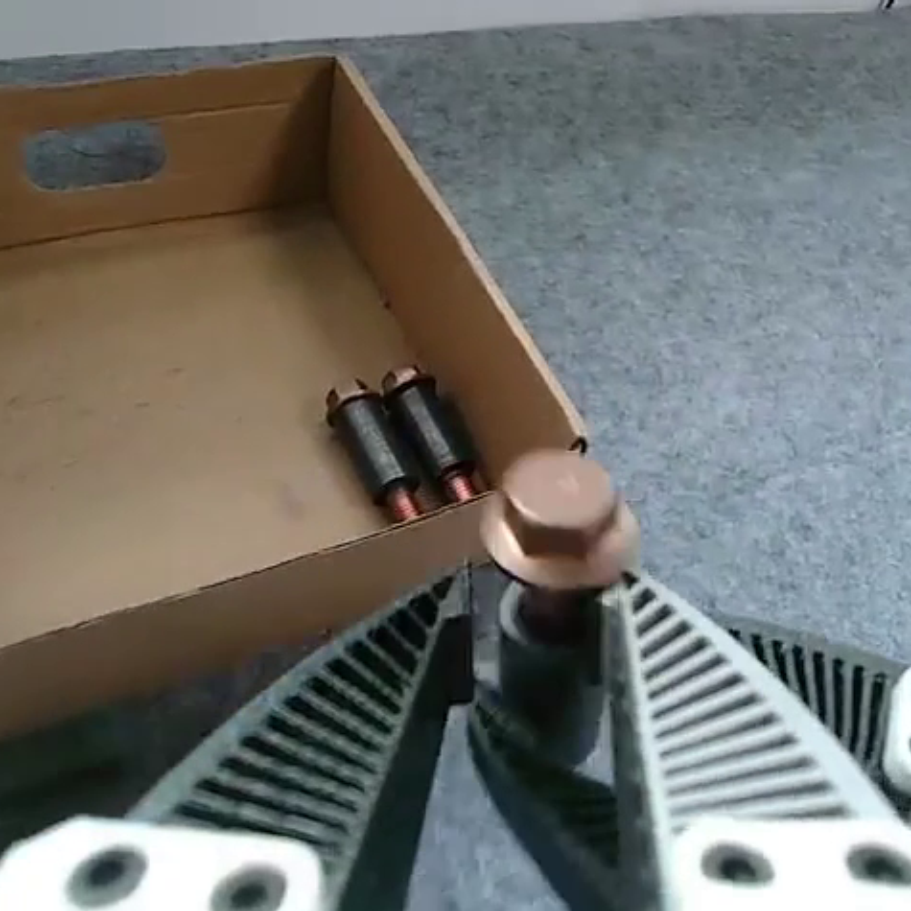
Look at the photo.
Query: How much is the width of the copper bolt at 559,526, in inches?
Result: roughly 0.8 in
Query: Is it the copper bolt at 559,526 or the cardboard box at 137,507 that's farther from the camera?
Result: the cardboard box
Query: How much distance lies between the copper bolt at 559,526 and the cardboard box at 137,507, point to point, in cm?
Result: roughly 21.7 cm
